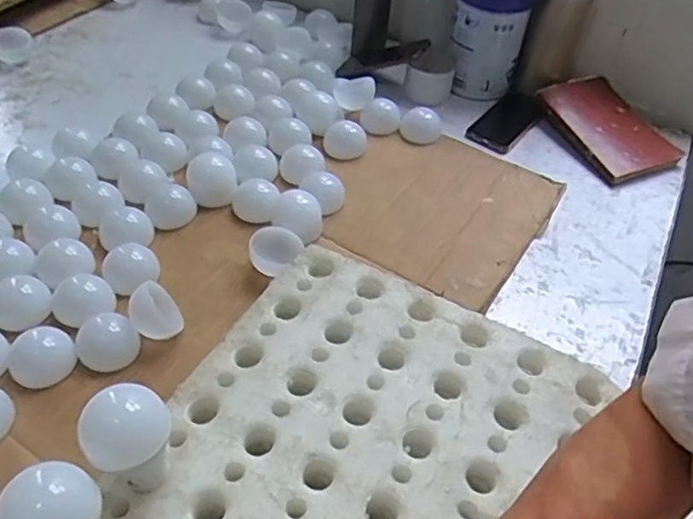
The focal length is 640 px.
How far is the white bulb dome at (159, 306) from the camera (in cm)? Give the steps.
Edge pixels: (136, 288), (172, 337)
Physical size ≈ 6.8 cm
Apparent size = √((172 - 136)² + (337 - 288)²) = 61 px
Depth = focal length × physical size / apparent size = 640 × 6.8 / 61 = 71.3 cm
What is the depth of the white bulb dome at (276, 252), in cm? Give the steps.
Edge pixels: (254, 268), (291, 231)
Physical size ≈ 6.5 cm
Apparent size = √((291 - 254)² + (268 - 231)²) = 52 px
Depth = focal length × physical size / apparent size = 640 × 6.5 / 52 = 80.0 cm
